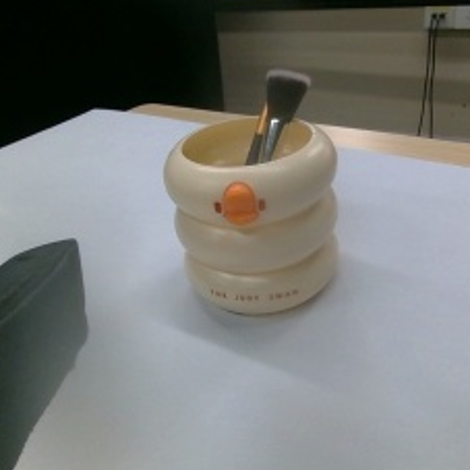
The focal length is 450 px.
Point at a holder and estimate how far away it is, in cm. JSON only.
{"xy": [251, 218], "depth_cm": 23.0}
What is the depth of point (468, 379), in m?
0.224
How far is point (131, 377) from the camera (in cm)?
24.8
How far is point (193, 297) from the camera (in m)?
0.302
